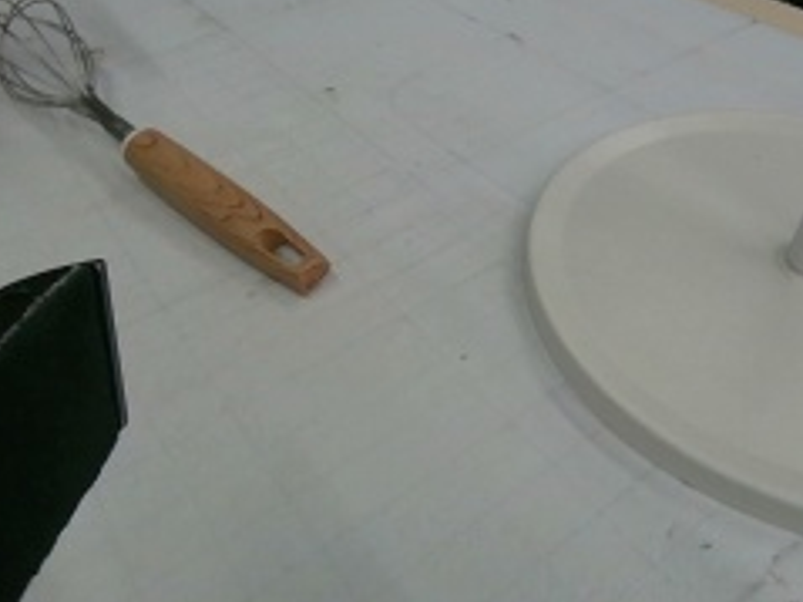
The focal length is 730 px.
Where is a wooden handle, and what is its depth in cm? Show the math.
Location: (189, 183)
Opposite edges: (208, 229), (240, 186)
Size in pixels = sqrt((240 - 208)^2 + (229 - 186)^2) = 54 px
Physical size ≈ 2.2 cm
Distance = focal length * physical size / size in pixels = 730 * 2.2 / 54 = 29.7 cm
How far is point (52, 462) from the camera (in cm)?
7.6
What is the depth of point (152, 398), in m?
0.248
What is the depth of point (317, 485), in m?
0.221
